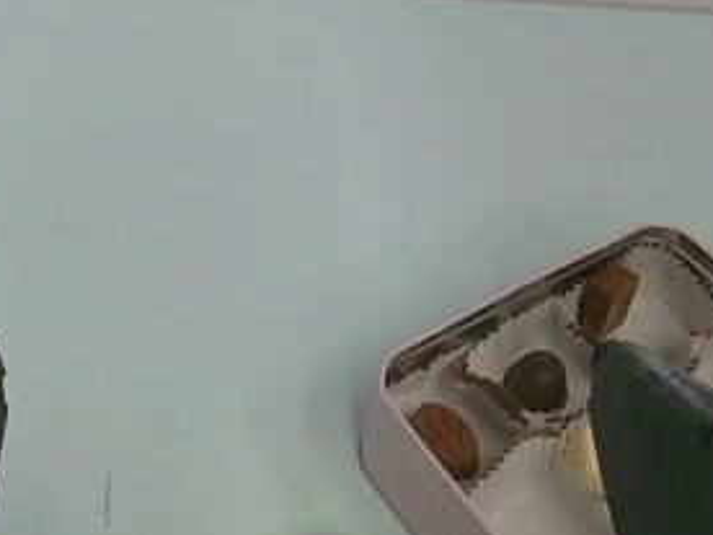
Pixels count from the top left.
Checking the spot at pixel x=603, y=89 against the spot at pixel x=370, y=368, the one with less depth is the spot at pixel x=370, y=368.
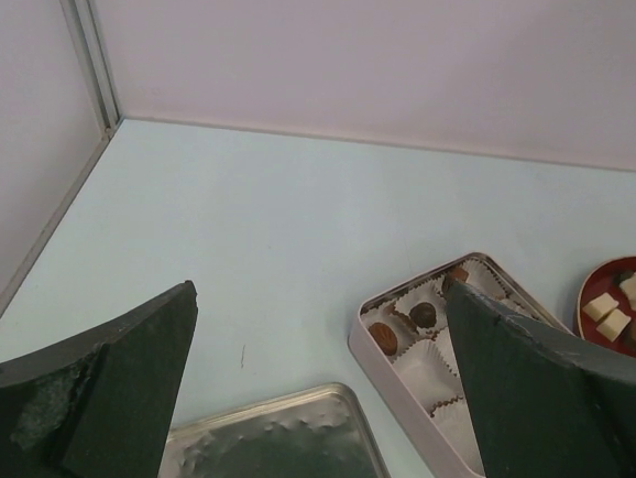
Checking the spot at pixel x=618, y=397 against the spot at pixel x=50, y=341, the one with less depth is the spot at pixel x=618, y=397.
